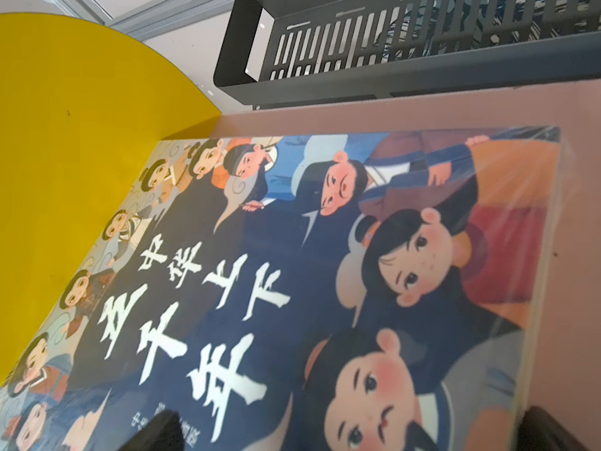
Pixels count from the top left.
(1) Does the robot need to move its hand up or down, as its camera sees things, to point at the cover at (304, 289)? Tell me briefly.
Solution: Shift up.
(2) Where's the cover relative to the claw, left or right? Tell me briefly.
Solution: Should be left.
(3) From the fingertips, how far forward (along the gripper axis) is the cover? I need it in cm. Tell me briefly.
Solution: Looks like 3.4 cm.
